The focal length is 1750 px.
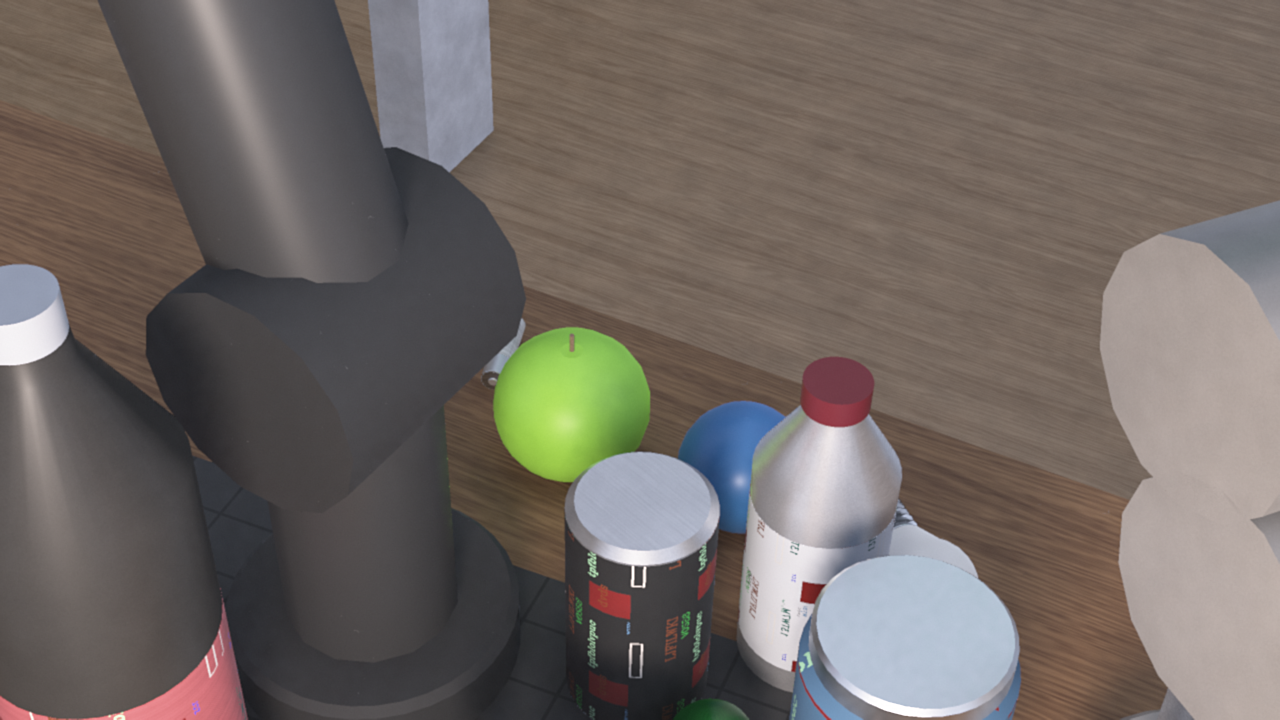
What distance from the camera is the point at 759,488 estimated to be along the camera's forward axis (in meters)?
0.755

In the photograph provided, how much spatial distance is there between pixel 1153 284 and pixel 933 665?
17.7 cm

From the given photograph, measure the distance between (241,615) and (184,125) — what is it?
27.3cm

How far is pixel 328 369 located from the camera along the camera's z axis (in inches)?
24.98

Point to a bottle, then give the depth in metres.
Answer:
(812, 511), 0.740 metres

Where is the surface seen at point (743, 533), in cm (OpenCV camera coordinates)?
(5.2, 8.7, 88.1)

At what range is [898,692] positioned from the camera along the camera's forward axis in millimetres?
660

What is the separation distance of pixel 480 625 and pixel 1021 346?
4.745 feet

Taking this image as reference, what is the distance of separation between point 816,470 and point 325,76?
264 mm

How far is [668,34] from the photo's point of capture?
104.71 inches

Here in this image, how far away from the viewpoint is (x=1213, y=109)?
2538mm

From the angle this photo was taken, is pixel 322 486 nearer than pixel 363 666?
Yes

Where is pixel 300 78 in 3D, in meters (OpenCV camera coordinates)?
(-0.119, -0.099, 0.614)

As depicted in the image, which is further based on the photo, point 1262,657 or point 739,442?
point 739,442

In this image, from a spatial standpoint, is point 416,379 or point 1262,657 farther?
point 416,379

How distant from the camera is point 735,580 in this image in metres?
0.871

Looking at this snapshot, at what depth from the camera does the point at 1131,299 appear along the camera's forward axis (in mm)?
596

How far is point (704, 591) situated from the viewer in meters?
0.752
